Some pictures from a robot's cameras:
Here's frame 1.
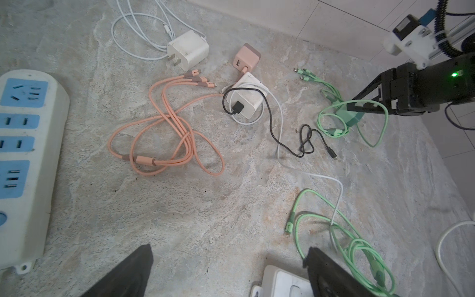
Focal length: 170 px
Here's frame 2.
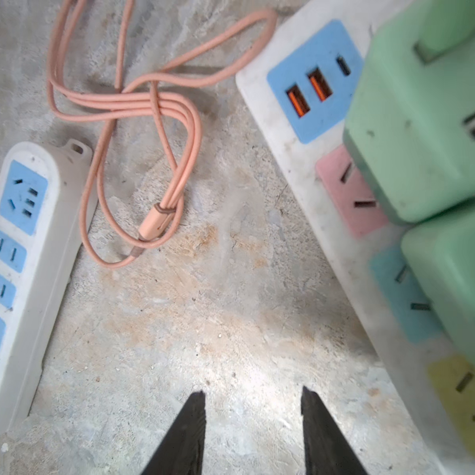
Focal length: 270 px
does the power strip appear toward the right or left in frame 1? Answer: left
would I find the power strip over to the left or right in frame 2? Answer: left
